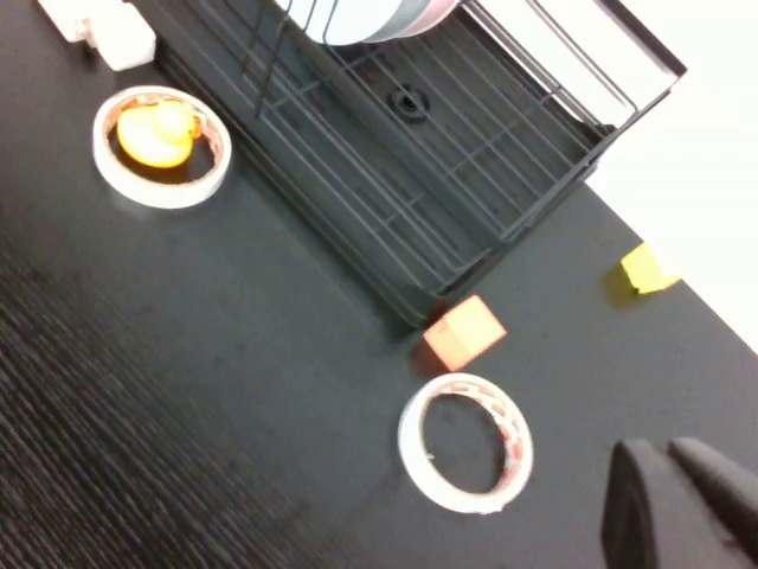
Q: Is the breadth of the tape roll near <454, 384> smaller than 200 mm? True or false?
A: true
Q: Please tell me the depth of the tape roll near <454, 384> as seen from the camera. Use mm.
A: about 517 mm
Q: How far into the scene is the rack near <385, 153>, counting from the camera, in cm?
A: about 58.2 cm
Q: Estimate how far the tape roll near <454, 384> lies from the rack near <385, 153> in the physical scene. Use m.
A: about 0.197 m
